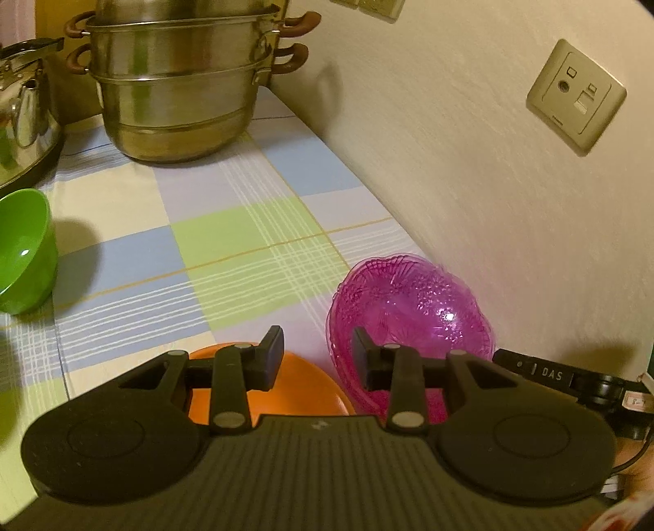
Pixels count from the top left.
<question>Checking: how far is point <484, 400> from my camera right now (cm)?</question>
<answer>approx. 6.1cm</answer>
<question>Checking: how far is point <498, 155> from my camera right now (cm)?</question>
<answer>approx. 29.0cm</answer>
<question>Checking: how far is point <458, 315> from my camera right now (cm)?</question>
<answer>approx. 32.1cm</answer>
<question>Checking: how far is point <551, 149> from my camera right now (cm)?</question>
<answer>approx. 23.2cm</answer>
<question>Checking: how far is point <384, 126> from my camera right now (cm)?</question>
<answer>approx. 42.2cm</answer>
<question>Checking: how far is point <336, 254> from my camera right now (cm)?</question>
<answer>approx. 37.9cm</answer>
